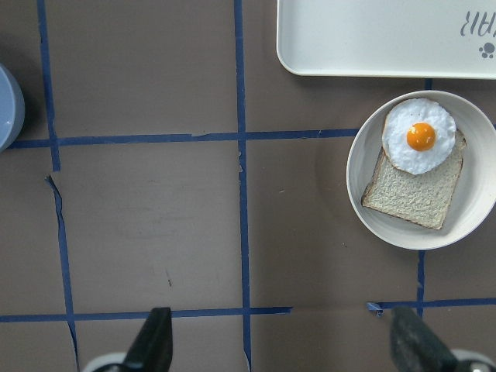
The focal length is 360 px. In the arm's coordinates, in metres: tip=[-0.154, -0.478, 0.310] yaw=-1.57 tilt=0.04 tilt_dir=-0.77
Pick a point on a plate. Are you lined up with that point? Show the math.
Plate: at (474, 195)
Where the gripper would land: (255, 210)
Gap right in the picture: about 0.287 m
Gap up in the picture: about 0.015 m
Picture right, in the arm's axes = (cos(yaw), sin(yaw)) = (cos(-1.57), sin(-1.57)) = (0.001, -1.000)
Picture up, in the arm's axes = (-sin(yaw), cos(yaw)) = (1.000, 0.001)
Move = gap right * picture right + gap up * picture up = 0.287 * (0.001, -1.000) + 0.015 * (1.000, 0.001) = (0.015, -0.287) m
Target = tip + move = (-0.154, -0.478) + (0.015, -0.287) = (-0.139, -0.765) m
Length of the move = sqrt(0.015^2 + (-0.287)^2) = 0.287 m
Lined up (within 0.02 m)? 0.287 >= 0.02, so no
